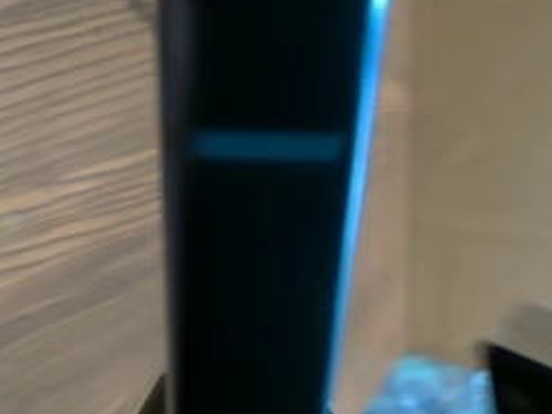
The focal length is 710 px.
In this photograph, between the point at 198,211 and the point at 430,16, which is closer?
the point at 198,211

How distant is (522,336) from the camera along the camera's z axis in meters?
0.232

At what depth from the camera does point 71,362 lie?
0.435 metres

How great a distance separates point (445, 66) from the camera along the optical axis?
3.237ft

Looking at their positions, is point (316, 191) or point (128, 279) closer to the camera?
point (316, 191)

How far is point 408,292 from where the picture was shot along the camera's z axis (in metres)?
1.086

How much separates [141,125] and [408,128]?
0.610 metres

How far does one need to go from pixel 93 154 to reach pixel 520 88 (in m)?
0.690

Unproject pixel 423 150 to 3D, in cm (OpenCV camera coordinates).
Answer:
(20.7, -8.2, 103.0)

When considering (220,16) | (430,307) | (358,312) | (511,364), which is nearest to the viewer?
(220,16)

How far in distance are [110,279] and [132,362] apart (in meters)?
0.069

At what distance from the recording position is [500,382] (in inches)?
9.46

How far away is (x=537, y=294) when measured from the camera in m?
1.018

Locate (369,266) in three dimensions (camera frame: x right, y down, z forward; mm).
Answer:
(116, 74, 924)

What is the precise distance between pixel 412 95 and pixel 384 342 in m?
0.347

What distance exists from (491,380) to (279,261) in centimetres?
21.0

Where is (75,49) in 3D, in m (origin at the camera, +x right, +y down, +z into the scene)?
(-0.118, -0.093, 0.406)

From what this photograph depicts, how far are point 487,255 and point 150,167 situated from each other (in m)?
0.674

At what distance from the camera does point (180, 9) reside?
0.044 metres

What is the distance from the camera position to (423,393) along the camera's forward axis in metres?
1.138

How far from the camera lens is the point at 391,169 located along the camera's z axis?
3.154 feet

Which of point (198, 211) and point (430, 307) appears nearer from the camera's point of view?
point (198, 211)

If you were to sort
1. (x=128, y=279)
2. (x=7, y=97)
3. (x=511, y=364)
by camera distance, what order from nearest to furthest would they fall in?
(x=511, y=364), (x=7, y=97), (x=128, y=279)
